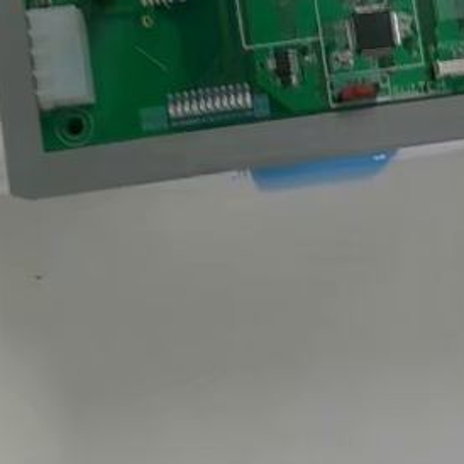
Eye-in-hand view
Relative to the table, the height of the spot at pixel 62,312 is 0.0 cm.
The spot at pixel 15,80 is 14.7 cm above the table.
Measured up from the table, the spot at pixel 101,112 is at 14.6 cm.
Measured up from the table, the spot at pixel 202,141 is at 14.6 cm.
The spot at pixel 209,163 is 14.5 cm above the table.
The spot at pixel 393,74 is 14.6 cm above the table.
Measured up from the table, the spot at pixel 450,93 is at 14.6 cm.
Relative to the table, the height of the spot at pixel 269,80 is 14.6 cm.
